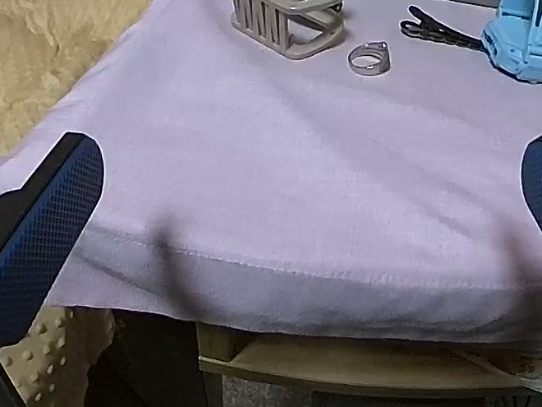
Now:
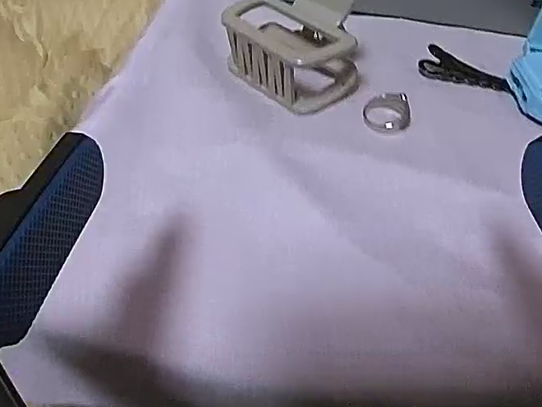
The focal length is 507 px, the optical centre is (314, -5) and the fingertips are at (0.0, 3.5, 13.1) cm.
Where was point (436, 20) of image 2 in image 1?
out of view
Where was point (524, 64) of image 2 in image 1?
[495, 24]
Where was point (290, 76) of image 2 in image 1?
[285, 26]
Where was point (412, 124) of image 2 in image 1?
[391, 68]
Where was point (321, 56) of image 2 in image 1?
[312, 4]
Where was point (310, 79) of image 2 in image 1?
[302, 33]
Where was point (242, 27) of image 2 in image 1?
out of view
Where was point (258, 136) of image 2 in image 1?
[256, 70]
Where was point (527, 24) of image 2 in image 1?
out of view
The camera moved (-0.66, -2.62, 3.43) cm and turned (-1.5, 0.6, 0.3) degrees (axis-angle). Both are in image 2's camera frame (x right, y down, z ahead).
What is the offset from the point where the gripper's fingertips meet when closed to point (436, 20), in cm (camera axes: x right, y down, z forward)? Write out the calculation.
Match in image 1: out of view, so can't triangulate
Estimated depth ≈ 30.4 cm
Right of the camera ≈ 7.5 cm
Down from the camera ≈ 1.6 cm
From the fingertips = (right, down, depth) − fingertips = (7.5, 1.6, 30.4) − (0.0, 3.5, 13.1) = (7.5, -1.9, 17.3) cm
Between the fingers? no
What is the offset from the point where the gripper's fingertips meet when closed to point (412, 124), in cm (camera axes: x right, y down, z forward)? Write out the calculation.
Match in image 1: (391, 68)
Lens distortion: small
With the camera's turn undone = (391, 68) rotated by (1.5, -0.6, -0.3) degrees = (386, 54)
Parallax in y = 54 − 124 = -70 px
Pixels from centre = 54 − (-5) = 59 px
Depth = (focal length × move down − pixels from centre × move ahead) ÷ parallax = (507 × (-2.62) − 59 × 3.43) ÷ (-70) = (-1328.34 − 202.37) ÷ (-70) = -1530.71 ÷ (-70) = 21.9 cm
Right of the camera ≈ 4.4 cm
Down from the camera ≈ 5.8 cm
From the fingertips = (right, down, depth) − fingertips = (4.4, 5.8, 21.9) − (0.0, 3.5, 13.1) = (4.4, 2.3, 8.8) cm
Between the fingers? no
